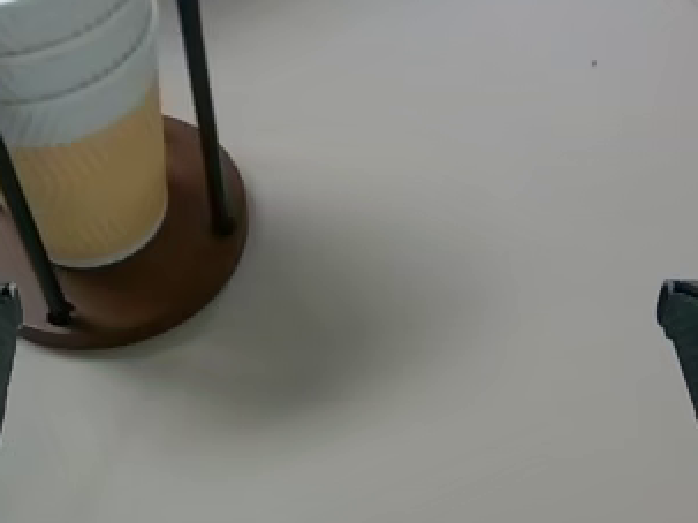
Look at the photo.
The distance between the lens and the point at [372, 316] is 30.0 centimetres.
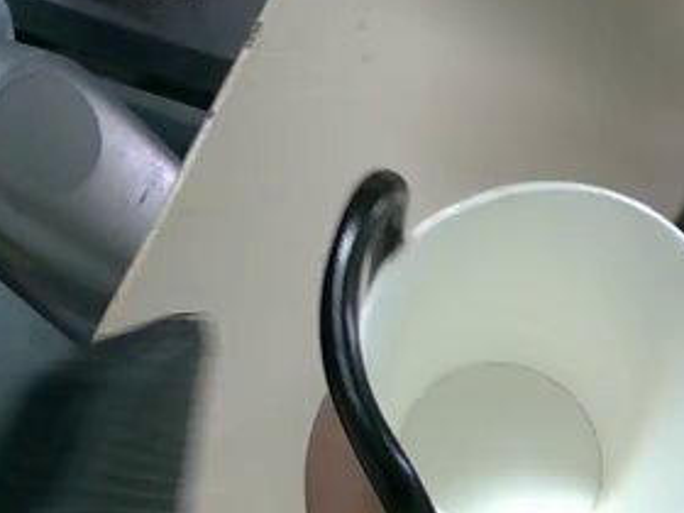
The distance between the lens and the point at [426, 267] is 19.5 centimetres.
